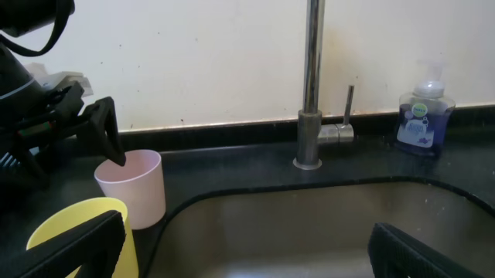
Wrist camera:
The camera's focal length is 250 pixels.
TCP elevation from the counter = 18 cm
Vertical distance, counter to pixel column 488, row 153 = 0 cm
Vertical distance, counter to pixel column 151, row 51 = 19 cm
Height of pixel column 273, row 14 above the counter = 24 cm
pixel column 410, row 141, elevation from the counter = 2 cm
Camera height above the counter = 25 cm
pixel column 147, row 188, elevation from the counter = 7 cm
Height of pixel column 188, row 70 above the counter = 15 cm
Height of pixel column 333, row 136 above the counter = 5 cm
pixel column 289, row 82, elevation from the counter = 12 cm
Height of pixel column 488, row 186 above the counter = 0 cm
